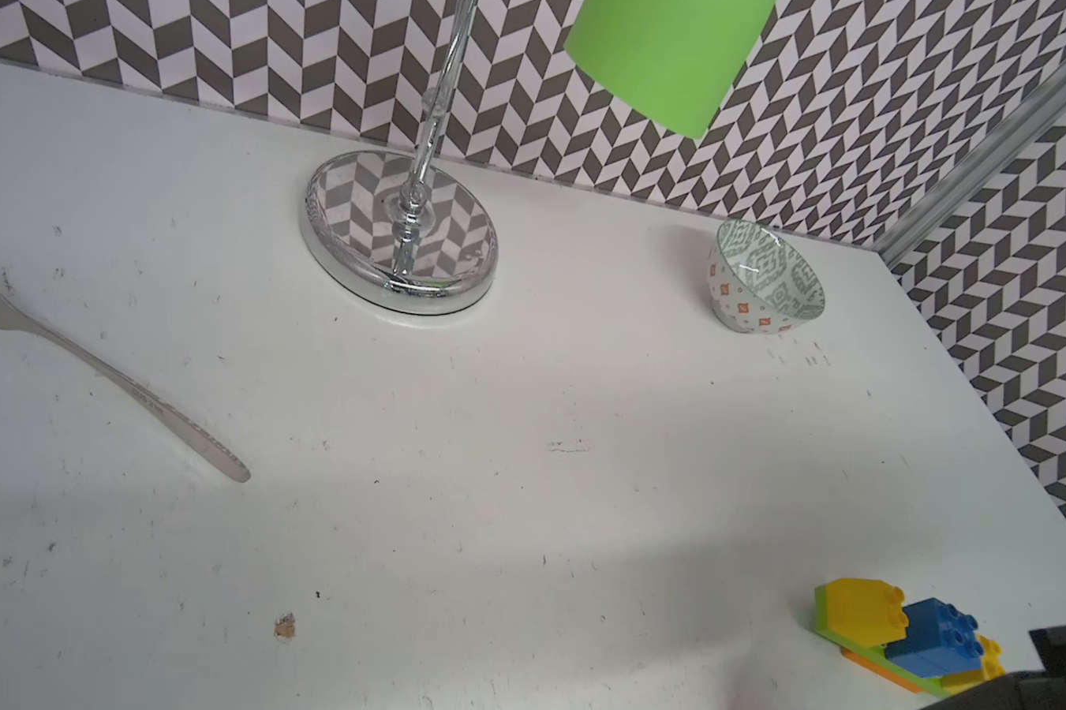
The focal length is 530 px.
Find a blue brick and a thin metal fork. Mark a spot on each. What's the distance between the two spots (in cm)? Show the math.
Blue brick: at (941, 648), depth ≈ 31.7 cm
Thin metal fork: at (0, 313), depth ≈ 26.3 cm
Gap in the image plane ≈ 54.4 cm
Depth gap = 31.7 − 26.3 = 5.4 cm
Straight-line distance = √(gap in the image plane² + depth gap²) = √(54.4² + 5.4²) = 54.7 cm
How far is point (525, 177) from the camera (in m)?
0.511
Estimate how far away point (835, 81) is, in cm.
51.4
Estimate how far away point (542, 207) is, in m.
0.496
